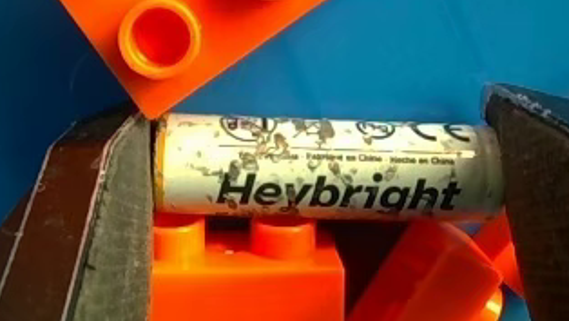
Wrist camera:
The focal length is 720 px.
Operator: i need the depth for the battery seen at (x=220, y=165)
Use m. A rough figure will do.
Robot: 0.10 metres, roughly.
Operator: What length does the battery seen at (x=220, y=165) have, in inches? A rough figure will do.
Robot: close to 2 inches
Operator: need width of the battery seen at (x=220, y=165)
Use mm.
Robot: Approximately 13 millimetres.
